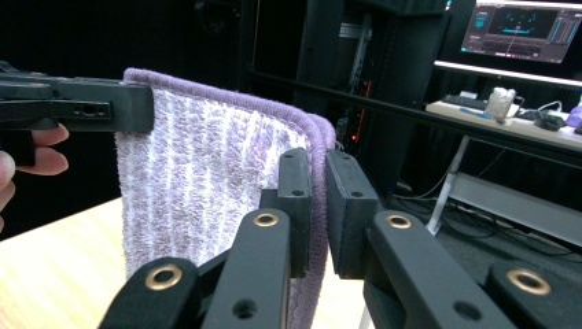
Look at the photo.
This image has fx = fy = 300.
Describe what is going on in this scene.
Black grippers are holding up a purple and white cloth above a light wooden table, and part of a person's hand is visible on the left. Behind them is a dark room with a desk, a screen and some equipment.
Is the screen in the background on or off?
It is on.
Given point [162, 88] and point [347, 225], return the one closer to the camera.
point [347, 225]
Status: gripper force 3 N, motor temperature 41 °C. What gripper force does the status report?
3 N
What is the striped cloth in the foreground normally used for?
It is normally used for wiping or drying things.
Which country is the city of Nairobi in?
Kenya
